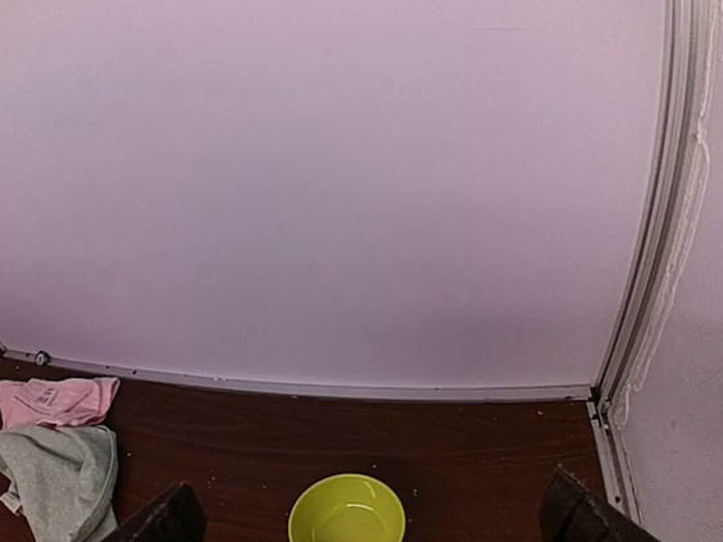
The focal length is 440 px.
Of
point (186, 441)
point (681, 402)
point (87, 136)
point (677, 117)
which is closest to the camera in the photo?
point (677, 117)

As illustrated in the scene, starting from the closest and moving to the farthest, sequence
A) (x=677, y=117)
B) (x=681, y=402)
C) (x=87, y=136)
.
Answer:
(x=677, y=117), (x=681, y=402), (x=87, y=136)

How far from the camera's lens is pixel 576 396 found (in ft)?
1.679

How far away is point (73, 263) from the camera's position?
0.559m

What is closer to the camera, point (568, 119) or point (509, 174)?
point (568, 119)

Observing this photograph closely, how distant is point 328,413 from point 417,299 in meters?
0.192

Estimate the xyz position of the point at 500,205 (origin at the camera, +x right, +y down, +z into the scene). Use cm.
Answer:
(13.9, -6.6, 41.9)

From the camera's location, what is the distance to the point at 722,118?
27.5cm

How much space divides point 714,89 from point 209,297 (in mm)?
615

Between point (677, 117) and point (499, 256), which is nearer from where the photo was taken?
point (677, 117)

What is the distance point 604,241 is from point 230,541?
525 millimetres

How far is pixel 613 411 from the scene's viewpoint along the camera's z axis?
0.479m

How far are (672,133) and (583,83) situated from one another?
0.105 meters

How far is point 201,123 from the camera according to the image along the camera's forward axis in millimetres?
418

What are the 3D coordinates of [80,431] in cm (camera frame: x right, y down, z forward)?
(-38.9, 21.8, 48.4)

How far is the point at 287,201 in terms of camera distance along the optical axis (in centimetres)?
45.4

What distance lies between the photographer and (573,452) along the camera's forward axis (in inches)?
17.21

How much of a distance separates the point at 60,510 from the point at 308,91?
592 millimetres

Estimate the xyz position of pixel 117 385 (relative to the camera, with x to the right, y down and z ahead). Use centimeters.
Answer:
(-39.7, 18.3, 61.3)

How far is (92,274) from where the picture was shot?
564 mm

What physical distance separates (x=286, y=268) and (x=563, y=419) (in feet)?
1.271

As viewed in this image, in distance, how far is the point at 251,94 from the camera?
1.294 ft

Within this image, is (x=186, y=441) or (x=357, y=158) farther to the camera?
(x=186, y=441)
